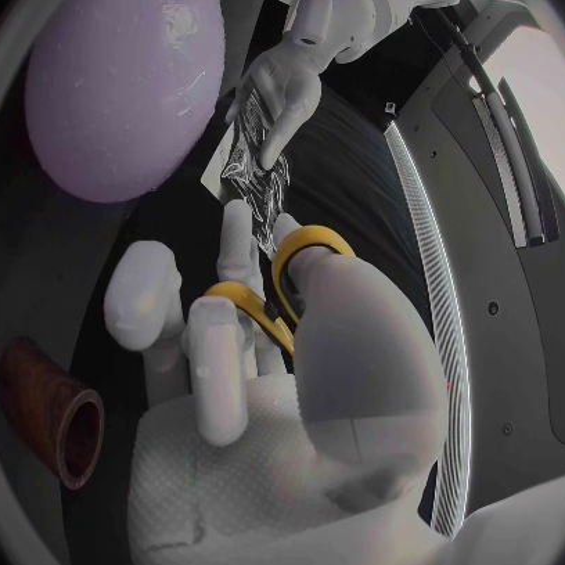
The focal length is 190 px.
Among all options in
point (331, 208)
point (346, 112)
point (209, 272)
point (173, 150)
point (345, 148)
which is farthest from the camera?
point (346, 112)

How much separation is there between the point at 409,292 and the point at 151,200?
4.965ft

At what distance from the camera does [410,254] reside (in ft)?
4.22

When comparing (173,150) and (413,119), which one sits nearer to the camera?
(173,150)

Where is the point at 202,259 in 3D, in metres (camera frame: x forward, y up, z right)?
(0.618, 0.064, -0.278)

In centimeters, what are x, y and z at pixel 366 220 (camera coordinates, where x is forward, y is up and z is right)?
(113.3, 32.8, 55.1)

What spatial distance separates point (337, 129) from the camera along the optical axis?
4.690 ft

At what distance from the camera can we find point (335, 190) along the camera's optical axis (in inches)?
42.82

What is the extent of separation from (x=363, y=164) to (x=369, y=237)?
69.8 centimetres

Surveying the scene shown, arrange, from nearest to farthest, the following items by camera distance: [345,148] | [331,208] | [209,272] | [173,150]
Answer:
[173,150], [209,272], [331,208], [345,148]

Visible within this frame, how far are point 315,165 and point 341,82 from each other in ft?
5.70

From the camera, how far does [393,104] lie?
180.3 cm

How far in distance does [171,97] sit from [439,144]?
2270 mm

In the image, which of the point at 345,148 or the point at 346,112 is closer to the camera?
the point at 345,148

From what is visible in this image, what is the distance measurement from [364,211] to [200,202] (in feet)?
3.35

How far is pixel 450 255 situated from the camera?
1077mm

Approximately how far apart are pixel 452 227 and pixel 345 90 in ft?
6.29

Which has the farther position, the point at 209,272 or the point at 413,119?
the point at 413,119

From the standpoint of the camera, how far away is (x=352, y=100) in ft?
6.38

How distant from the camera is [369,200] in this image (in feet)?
4.07

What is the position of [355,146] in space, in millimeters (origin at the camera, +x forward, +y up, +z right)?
(1468, 1009, 659)

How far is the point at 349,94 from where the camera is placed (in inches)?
74.84

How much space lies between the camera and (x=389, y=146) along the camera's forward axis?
196.6cm
